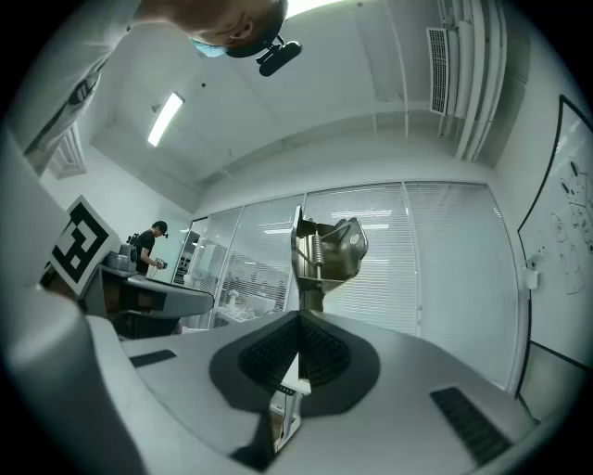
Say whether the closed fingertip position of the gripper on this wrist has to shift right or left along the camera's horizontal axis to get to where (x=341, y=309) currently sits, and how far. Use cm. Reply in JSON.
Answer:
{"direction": "right", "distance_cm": 35.4}

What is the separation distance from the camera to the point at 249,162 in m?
2.67

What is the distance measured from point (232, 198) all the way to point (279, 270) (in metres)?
1.79

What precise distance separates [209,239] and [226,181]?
1539 mm

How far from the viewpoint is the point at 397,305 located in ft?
2.76

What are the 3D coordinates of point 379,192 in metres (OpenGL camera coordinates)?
(0.840, 0.482, -1.279)

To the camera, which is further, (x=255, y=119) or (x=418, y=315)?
(x=255, y=119)

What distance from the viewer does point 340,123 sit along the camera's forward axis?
5.786 ft

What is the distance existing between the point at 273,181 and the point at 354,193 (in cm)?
125.2

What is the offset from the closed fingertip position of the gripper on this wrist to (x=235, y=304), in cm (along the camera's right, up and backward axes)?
(-71.1, -70.5, -134.7)

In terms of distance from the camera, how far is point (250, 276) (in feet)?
5.01

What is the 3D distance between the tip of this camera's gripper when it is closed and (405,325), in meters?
1.15

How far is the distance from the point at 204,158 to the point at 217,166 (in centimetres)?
34.6

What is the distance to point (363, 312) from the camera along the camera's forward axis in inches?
36.82

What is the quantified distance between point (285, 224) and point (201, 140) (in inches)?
99.72

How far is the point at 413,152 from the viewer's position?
1247 mm

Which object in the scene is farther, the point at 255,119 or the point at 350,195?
the point at 255,119

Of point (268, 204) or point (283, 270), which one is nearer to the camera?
point (283, 270)

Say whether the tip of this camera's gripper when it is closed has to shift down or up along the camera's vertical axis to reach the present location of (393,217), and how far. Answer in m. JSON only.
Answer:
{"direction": "up", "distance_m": 0.251}

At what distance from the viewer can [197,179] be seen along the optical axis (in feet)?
9.91

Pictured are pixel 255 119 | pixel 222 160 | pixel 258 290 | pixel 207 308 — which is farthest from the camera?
pixel 222 160

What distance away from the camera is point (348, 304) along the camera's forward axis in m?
1.01

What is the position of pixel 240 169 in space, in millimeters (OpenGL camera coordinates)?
(-1300, 1586, -2838)

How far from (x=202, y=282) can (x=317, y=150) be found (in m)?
2.71

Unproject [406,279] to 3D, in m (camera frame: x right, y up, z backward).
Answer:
(0.824, -0.307, -0.883)

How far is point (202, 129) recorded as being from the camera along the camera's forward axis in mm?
1877

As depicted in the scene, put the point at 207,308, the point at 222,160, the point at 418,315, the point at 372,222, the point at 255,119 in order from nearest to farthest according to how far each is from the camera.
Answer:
the point at 207,308, the point at 418,315, the point at 372,222, the point at 255,119, the point at 222,160
